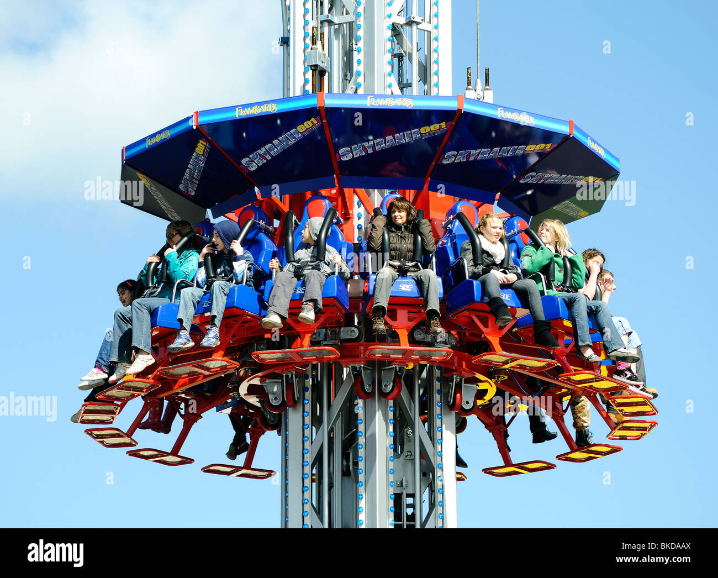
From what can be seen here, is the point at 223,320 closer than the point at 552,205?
Yes

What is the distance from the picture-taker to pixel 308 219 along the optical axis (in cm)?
1809

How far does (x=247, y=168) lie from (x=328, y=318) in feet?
9.79

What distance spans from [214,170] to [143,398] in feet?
12.7

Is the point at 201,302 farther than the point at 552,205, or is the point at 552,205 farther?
the point at 552,205

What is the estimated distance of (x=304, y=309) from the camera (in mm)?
16375

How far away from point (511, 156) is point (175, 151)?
4846mm

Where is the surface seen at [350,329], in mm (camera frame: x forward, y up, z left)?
(18500, -580, 124)

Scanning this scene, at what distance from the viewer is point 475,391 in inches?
766

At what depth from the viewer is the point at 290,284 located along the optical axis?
16656 mm

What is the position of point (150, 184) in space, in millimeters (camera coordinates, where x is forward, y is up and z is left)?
(19734, 1618, 3224)

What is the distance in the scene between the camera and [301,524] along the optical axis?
18609mm

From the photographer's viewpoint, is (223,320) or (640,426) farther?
(640,426)

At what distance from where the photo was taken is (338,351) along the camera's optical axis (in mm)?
18250

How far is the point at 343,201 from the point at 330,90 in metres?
2.00

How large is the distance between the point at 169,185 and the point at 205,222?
3.92 feet

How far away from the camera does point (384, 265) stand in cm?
1691

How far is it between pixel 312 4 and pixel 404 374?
236 inches

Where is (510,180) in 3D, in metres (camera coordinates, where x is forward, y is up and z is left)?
(19.31, 1.63, -2.29)

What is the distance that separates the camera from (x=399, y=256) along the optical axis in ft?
56.6

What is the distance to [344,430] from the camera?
19766 millimetres
